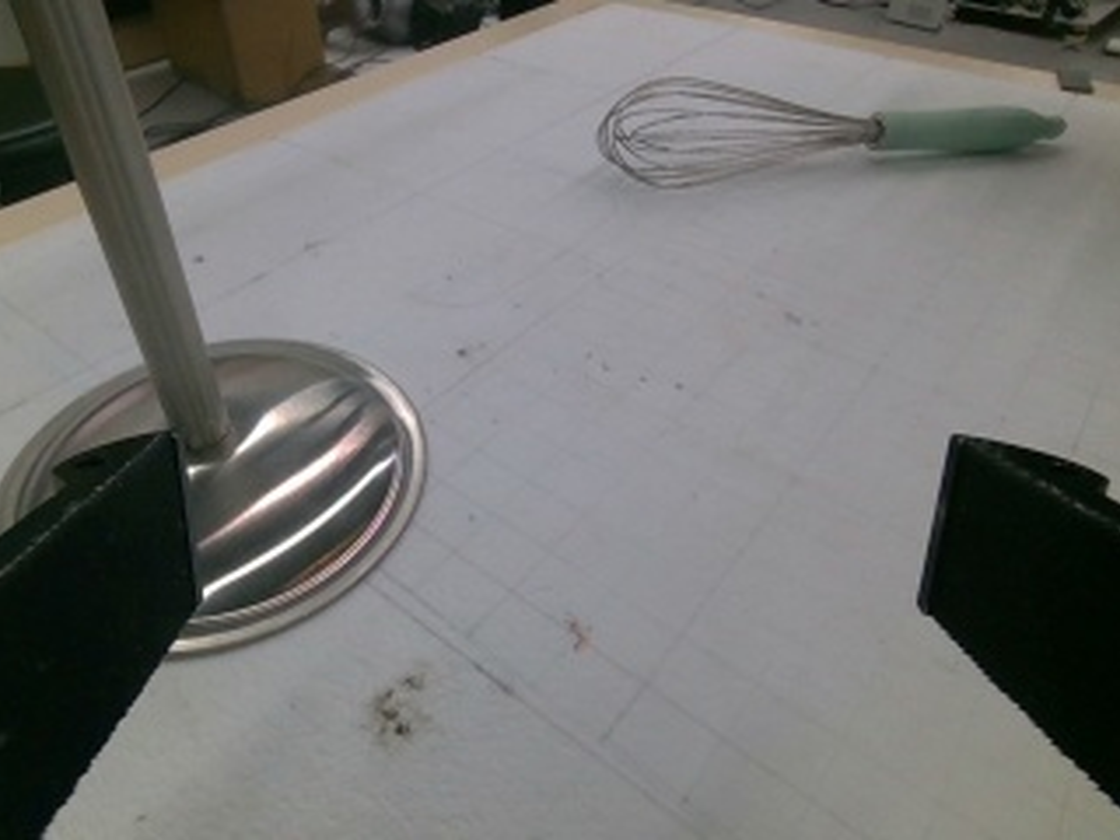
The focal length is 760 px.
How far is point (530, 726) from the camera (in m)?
0.20
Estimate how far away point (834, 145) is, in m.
0.46
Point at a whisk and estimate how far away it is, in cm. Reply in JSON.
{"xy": [691, 131], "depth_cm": 48.2}
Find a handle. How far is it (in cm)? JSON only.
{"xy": [971, 131], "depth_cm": 44.0}
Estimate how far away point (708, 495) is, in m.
0.26
